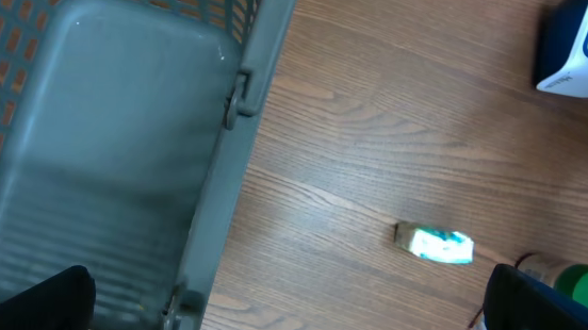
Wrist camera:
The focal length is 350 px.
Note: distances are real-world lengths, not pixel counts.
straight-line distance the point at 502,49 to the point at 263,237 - 41.1cm
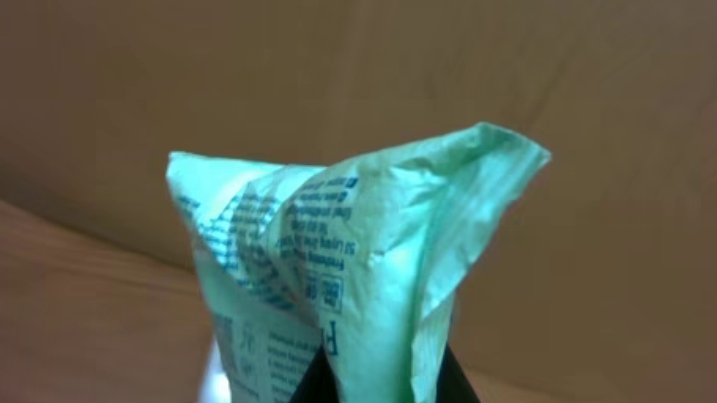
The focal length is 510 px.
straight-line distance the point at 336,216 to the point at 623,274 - 41.4cm
